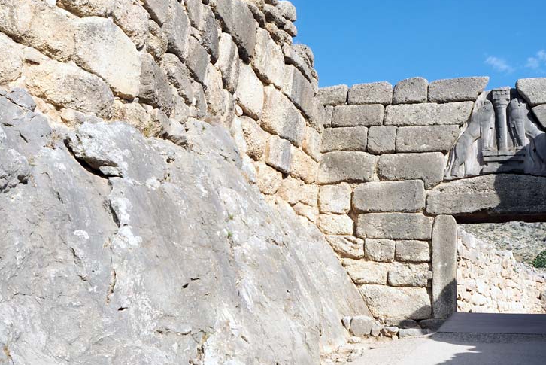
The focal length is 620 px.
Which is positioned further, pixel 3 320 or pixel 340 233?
pixel 340 233

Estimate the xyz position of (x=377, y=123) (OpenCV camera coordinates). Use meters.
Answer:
(1.46, -0.82, 8.58)

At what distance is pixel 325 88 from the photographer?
9045mm

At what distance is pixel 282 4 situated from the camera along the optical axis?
7.47 metres

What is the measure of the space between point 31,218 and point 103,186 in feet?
2.25

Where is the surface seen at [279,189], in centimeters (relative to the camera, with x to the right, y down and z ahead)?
(8, 8, 757)

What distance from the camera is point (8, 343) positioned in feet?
8.63

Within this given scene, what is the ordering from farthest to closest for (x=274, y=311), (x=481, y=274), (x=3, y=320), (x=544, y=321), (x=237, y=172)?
(x=481, y=274), (x=544, y=321), (x=237, y=172), (x=274, y=311), (x=3, y=320)

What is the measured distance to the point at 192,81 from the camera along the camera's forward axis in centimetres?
558

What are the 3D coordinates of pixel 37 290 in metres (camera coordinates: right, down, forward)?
(-1.13, 0.52, 3.08)

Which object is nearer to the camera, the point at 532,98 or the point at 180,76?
the point at 180,76

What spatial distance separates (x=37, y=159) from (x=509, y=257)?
12.2 m

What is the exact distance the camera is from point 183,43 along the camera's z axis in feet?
17.5

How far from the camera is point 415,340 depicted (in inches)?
274

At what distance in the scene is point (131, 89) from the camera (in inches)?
182

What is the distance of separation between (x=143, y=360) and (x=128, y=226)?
0.85 m

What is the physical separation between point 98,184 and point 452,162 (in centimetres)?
546

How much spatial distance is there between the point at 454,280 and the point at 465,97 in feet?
8.02

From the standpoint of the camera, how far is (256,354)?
411cm

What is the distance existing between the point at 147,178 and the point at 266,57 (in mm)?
3219

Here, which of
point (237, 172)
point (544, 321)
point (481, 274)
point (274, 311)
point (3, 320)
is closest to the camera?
point (3, 320)

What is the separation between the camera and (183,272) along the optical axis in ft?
13.2

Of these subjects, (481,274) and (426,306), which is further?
(481,274)
